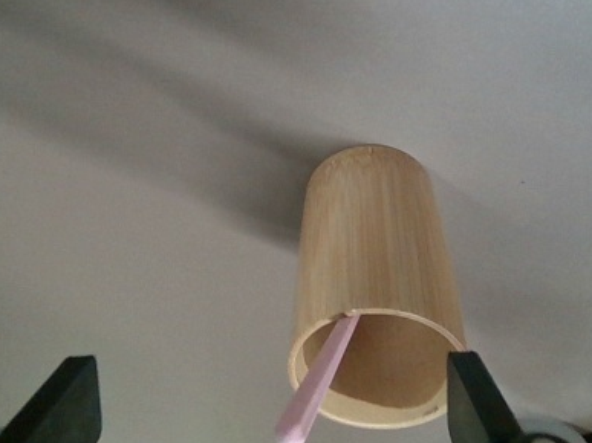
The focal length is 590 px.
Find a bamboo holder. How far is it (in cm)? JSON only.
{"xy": [375, 289], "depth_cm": 24.6}
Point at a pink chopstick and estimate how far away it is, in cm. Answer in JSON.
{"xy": [318, 387], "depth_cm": 18.8}
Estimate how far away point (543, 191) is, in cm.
35.0
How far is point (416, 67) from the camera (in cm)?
31.3
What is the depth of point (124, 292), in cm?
41.5
